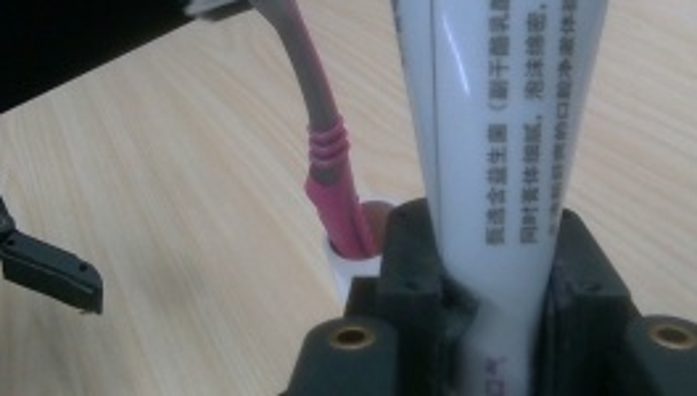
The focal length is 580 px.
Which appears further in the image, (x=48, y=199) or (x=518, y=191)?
(x=48, y=199)

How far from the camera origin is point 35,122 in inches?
17.59

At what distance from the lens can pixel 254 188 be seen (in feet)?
1.07

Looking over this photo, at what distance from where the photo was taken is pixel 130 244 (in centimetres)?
32.3

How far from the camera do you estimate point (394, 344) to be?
0.07 m

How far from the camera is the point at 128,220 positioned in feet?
1.11

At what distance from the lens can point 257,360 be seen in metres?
0.25

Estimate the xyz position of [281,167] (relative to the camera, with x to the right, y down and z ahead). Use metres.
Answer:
(-0.037, -0.017, 0.331)

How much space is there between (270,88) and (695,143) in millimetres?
260

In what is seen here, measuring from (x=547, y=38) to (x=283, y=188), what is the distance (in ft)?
0.87

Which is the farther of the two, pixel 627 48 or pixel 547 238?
pixel 627 48

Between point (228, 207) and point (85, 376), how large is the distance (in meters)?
0.10

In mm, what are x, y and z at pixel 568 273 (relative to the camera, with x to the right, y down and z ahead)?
(30, 10, 74)

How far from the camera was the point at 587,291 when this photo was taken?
0.229 feet

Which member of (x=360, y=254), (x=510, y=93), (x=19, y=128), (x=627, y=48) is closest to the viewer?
(x=510, y=93)

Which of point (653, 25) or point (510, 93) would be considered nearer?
point (510, 93)

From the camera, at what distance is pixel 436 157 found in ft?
0.23

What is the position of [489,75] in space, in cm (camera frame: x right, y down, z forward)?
(1.6, -1.4, 6.2)

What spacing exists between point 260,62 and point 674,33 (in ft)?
0.90

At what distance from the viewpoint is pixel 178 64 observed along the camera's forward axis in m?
0.45

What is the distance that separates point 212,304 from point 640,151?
0.708ft

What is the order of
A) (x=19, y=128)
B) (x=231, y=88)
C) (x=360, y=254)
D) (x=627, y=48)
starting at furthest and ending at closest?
1. (x=19, y=128)
2. (x=231, y=88)
3. (x=627, y=48)
4. (x=360, y=254)

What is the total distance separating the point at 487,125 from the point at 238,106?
338 mm
